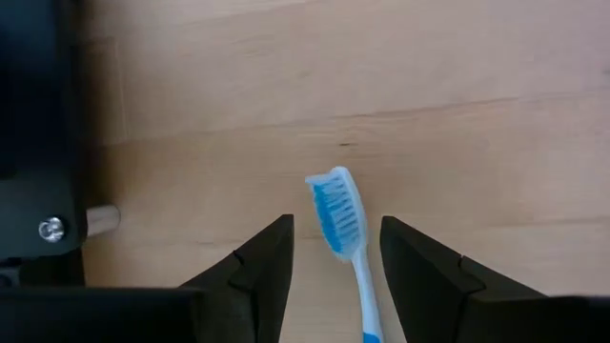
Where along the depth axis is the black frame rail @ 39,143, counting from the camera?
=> 0.116 meters
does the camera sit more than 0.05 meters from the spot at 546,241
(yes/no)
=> yes
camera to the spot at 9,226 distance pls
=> 0.118 meters
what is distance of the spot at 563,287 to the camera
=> 0.114 meters
